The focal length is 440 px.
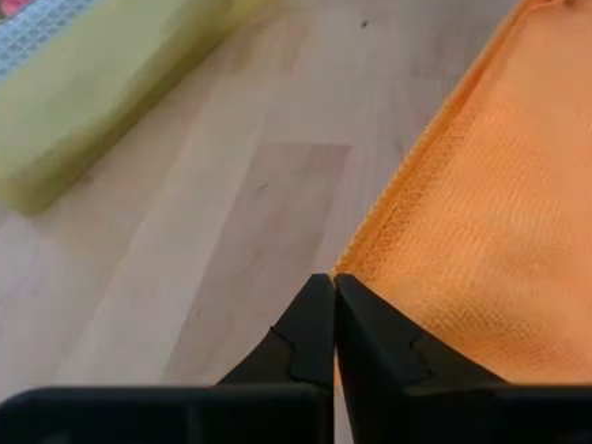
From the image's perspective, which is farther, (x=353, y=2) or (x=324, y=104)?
(x=353, y=2)

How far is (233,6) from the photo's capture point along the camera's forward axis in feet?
0.93

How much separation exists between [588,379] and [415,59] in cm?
16.4

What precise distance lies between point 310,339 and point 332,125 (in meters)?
0.16

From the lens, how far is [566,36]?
0.20 m

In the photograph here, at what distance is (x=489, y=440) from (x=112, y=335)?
0.18m

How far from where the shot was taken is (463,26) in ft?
0.75

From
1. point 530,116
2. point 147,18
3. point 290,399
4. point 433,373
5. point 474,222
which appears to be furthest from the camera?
point 147,18

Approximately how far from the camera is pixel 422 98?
0.21m

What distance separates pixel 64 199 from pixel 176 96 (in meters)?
0.09

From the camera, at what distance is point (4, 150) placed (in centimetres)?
22.0

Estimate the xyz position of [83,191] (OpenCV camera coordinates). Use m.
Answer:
(-0.118, -0.017, 0.243)

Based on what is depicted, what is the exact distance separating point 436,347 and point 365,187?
4.98 inches

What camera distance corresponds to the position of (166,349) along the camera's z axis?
0.17m

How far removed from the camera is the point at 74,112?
0.24 metres

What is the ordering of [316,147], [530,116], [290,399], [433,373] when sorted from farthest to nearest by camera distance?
1. [316,147]
2. [530,116]
3. [433,373]
4. [290,399]

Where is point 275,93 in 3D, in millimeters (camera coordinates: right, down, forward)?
(-11, -71, 242)

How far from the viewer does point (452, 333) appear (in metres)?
0.14

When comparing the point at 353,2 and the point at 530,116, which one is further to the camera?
the point at 353,2

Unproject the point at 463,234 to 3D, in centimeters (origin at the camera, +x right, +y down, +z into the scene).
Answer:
(5.9, 0.5, 15.5)

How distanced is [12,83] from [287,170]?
14.9 cm

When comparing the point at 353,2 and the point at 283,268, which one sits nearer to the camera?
the point at 283,268

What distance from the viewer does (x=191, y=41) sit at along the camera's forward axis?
273mm
